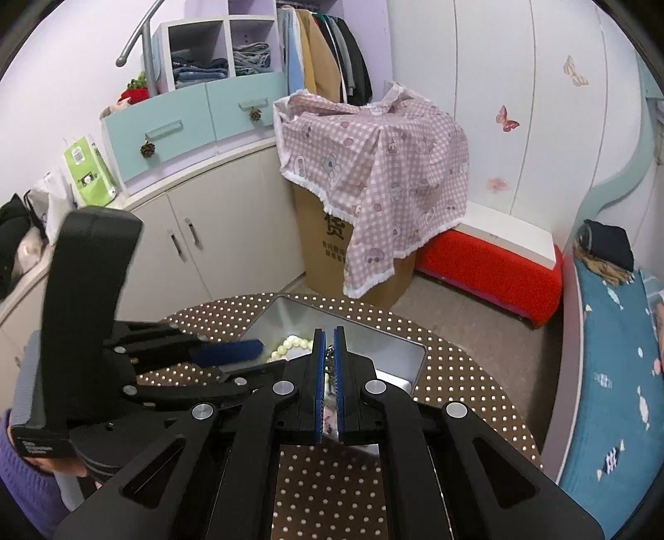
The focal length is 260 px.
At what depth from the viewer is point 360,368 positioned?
0.311 feet

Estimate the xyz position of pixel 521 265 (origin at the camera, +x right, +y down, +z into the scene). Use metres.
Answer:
(0.847, -0.050, 0.881)

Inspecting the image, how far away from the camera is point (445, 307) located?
118.7 cm

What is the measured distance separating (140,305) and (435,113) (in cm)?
137.2

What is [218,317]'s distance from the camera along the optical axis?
12.28 inches

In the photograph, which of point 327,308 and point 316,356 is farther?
point 327,308

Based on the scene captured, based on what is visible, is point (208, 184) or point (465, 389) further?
point (208, 184)

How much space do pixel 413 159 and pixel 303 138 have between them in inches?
14.99

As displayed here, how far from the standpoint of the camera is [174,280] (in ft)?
2.549

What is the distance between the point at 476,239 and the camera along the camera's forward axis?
3.300 ft

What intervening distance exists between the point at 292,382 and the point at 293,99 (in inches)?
38.68

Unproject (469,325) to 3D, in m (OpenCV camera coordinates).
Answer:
(0.686, 0.236, 1.083)

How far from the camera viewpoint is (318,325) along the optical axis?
236mm

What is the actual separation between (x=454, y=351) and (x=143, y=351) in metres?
0.280

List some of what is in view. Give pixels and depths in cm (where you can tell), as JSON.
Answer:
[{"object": "purple sleeve", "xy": [25, 465]}, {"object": "chain", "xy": [329, 353]}, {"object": "tin", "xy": [415, 359], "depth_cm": 19.5}]

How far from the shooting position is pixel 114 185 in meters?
0.662

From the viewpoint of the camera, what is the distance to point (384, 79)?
1.040 metres

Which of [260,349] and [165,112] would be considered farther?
[165,112]
